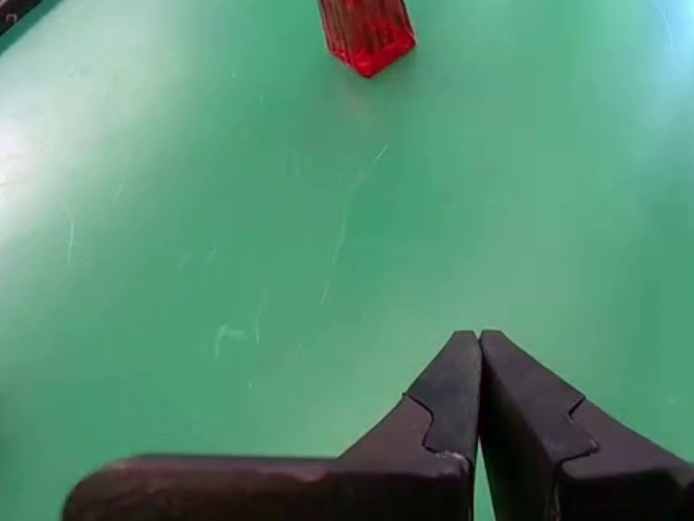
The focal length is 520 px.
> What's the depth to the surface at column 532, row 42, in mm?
approximately 376 mm
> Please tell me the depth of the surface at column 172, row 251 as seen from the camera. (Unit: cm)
approximately 36.1 cm
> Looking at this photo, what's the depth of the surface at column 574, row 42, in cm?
approximately 36.6 cm
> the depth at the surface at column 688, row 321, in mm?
approximately 254 mm
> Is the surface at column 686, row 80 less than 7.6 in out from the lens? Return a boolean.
false
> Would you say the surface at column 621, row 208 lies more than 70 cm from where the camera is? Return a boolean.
false
